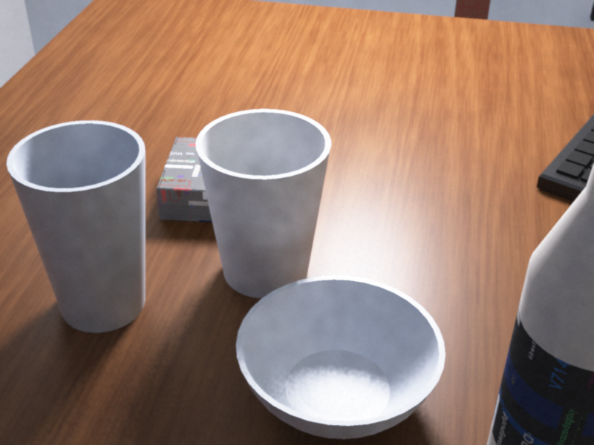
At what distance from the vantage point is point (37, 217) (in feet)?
1.441

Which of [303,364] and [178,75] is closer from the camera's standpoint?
[303,364]

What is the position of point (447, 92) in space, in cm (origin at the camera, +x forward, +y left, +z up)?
(75.4, -13.9, 12.1)

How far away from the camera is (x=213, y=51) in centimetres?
82.0

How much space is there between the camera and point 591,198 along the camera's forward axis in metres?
0.301

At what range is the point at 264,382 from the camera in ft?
1.459

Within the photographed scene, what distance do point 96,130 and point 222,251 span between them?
10.7 cm

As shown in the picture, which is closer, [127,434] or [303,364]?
[127,434]

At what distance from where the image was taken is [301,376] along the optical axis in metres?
0.463

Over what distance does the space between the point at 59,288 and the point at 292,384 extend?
148 mm

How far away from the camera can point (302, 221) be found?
0.488 meters

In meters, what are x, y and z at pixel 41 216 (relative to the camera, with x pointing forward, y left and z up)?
(0.436, 0.137, 0.003)

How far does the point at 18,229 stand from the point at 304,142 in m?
0.220

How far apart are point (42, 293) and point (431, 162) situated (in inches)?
12.44

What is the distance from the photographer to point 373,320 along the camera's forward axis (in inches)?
18.84

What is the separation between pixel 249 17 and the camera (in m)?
0.891

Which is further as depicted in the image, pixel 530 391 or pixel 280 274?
pixel 280 274
